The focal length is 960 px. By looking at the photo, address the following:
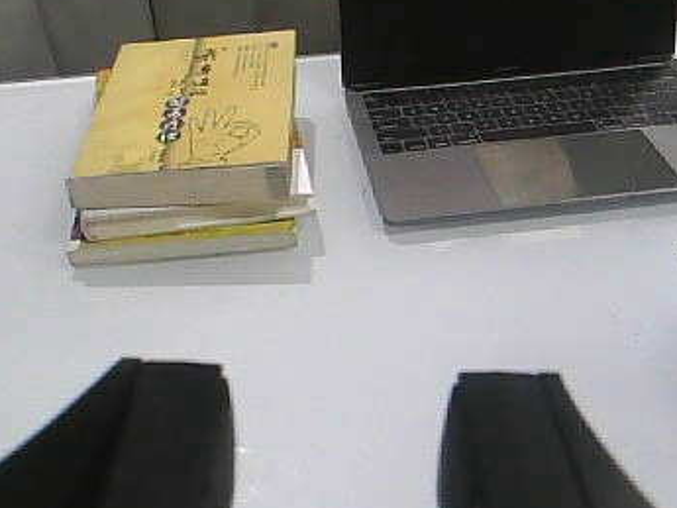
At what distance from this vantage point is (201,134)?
66.0cm

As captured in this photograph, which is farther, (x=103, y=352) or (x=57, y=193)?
(x=57, y=193)

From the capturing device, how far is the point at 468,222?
26.62 inches

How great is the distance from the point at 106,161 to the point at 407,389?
0.839 ft

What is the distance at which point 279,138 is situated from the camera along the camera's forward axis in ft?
2.118

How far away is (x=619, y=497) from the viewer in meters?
0.092

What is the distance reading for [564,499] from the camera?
0.091 meters

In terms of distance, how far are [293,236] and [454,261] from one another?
110 millimetres

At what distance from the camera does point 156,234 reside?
65.1cm

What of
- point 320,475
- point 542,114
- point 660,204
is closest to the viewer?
point 320,475

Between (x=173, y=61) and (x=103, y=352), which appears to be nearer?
(x=103, y=352)

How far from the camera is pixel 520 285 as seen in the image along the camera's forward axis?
0.619 metres

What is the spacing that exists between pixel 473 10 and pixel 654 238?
272 mm

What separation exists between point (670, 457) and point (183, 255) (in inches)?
13.13

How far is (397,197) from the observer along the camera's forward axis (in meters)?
0.692

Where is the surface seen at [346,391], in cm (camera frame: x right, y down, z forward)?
(0.4, 7.8, 55.0)

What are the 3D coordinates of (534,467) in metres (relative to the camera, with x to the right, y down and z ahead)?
(0.019, 0.021, 0.096)

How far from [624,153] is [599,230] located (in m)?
0.093

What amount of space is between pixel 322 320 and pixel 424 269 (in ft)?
0.271

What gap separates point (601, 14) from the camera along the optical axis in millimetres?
831

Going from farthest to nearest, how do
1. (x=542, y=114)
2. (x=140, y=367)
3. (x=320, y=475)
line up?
(x=542, y=114), (x=320, y=475), (x=140, y=367)

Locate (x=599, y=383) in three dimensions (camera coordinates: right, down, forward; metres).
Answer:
(0.147, 0.073, 0.546)

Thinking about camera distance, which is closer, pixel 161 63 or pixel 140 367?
pixel 140 367
